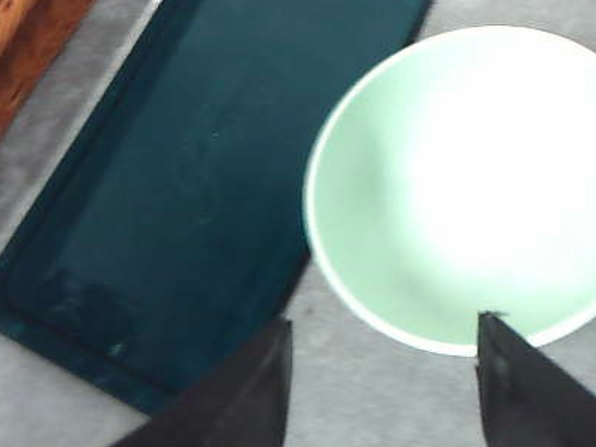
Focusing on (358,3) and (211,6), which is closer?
(358,3)

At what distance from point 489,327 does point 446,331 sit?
15.0 cm

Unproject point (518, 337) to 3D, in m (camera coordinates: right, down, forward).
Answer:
(0.037, 0.019, 0.112)

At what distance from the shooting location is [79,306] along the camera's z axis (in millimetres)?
364

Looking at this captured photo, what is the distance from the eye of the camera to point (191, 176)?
0.368 metres

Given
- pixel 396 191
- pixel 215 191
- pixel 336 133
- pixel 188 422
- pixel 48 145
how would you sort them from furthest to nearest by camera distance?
1. pixel 48 145
2. pixel 215 191
3. pixel 396 191
4. pixel 336 133
5. pixel 188 422

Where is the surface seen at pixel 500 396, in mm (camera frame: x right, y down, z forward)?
(31, 26, 103)

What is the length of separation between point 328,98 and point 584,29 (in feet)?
0.440

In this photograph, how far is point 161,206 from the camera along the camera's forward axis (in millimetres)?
368

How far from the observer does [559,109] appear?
0.964ft

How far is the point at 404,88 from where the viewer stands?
30.5cm

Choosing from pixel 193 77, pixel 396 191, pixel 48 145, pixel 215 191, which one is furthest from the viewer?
pixel 48 145

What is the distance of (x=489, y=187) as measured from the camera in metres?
0.311

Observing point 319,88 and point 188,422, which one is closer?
point 188,422

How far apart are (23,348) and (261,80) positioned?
183 mm

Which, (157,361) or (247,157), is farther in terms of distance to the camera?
(247,157)

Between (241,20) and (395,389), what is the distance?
0.748 feet

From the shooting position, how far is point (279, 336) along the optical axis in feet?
0.383

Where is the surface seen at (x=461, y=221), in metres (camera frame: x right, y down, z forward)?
(0.076, 0.000, 0.310)

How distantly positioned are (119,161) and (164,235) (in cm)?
5.8

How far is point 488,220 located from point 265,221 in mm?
109

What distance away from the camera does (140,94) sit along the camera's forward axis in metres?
0.403

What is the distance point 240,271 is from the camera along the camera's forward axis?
33.7 cm
